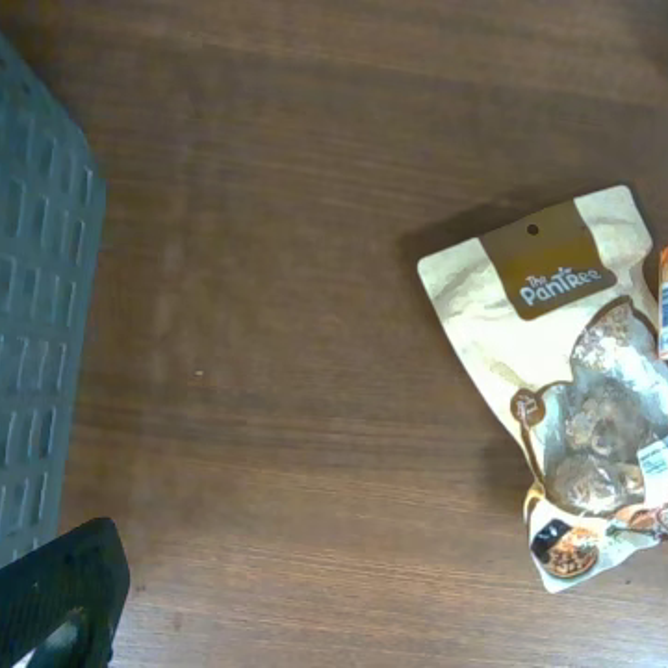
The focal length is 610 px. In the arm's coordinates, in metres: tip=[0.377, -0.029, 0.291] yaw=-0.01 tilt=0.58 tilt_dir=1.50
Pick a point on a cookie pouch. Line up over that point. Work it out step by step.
Cookie pouch: pixel (585, 372)
Spot straight below the gripper: (405, 444)
Error right in the image ≈ 0.111 m
Error up in the image ≈ 0.046 m
Image right, in the arm's axes = (cos(yaw), sin(yaw)) = (cos(-0.01), sin(-0.01)) = (1.000, -0.010)
Image up, in the arm's axes = (-sin(yaw), cos(yaw)) = (0.010, 1.000)
Move = error right * image right + error up * image up = 0.111 * (1.000, -0.010) + 0.046 * (0.010, 1.000) = (0.111, 0.045) m
Target = tip + move = (0.377, -0.029) + (0.111, 0.045) = (0.488, 0.016) m
Length of the move = sqrt(0.111^2 + 0.045^2) = 0.120 m
Already lined up (within 0.02 m)? 0.120 >= 0.02, so no
